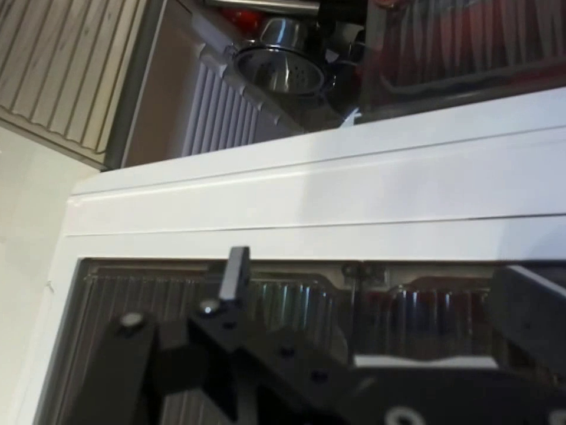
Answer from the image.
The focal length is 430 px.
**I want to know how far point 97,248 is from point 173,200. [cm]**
6.8

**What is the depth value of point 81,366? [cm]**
26.4

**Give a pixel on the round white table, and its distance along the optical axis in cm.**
round white table not visible

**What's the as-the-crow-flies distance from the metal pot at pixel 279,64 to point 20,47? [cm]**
25.2

